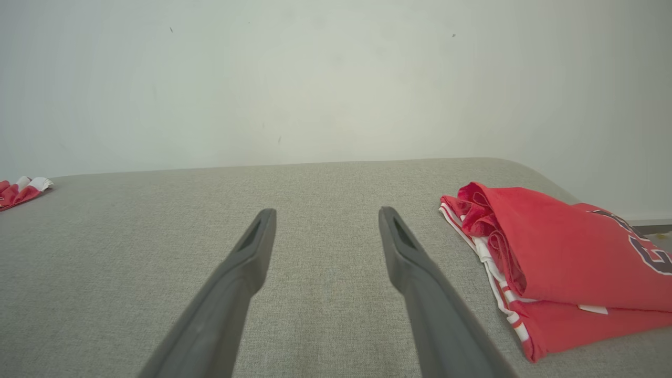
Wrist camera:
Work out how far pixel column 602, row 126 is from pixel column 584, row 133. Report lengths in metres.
0.043 meters

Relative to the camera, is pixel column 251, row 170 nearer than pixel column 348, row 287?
no

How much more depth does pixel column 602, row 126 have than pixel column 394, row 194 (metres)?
0.220 meters

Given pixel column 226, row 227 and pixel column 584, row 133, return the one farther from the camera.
pixel column 584, row 133

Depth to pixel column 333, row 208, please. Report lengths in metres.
0.325 meters

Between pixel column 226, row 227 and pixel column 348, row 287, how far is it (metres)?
0.165 meters

